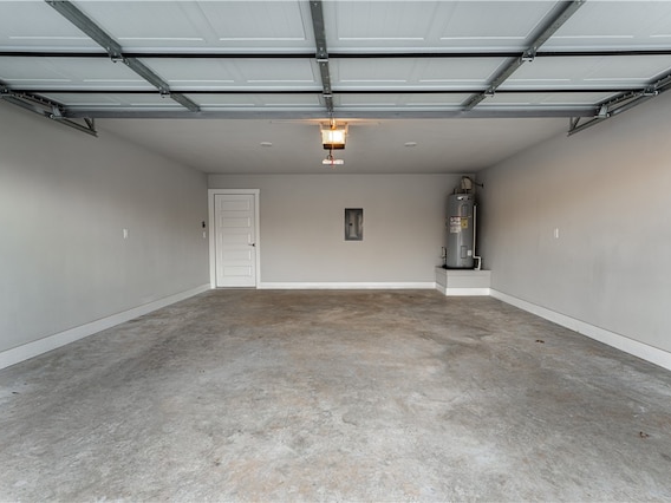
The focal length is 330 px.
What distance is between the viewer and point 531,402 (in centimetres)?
231

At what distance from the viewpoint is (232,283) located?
745cm

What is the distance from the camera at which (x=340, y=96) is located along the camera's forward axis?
3031 millimetres

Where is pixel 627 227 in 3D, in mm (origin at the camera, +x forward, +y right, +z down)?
(3264, 2999, -249)

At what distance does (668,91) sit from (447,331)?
315 cm

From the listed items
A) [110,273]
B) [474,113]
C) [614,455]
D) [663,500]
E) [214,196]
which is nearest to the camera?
[663,500]

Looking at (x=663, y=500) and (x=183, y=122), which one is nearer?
(x=663, y=500)

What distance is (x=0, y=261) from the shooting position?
10.0 feet

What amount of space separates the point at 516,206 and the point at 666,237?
267cm

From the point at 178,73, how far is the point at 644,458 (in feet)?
13.0

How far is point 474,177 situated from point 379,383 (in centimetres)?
581

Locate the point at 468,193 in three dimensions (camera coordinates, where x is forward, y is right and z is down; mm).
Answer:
(6778, 2786, -1223)

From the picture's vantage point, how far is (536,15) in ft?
6.20

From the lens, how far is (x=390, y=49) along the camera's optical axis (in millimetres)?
2254

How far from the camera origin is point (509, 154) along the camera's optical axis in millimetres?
5397

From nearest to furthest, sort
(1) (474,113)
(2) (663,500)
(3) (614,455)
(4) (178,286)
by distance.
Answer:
1. (2) (663,500)
2. (3) (614,455)
3. (1) (474,113)
4. (4) (178,286)

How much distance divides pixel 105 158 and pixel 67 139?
0.54 m

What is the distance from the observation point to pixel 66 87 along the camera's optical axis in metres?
2.96

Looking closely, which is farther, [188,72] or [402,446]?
[188,72]

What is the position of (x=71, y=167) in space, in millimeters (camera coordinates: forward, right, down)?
(3812, -2953, -949)

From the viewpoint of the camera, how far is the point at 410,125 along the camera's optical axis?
3911 mm

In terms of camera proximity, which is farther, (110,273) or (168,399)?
(110,273)

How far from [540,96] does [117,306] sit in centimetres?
550
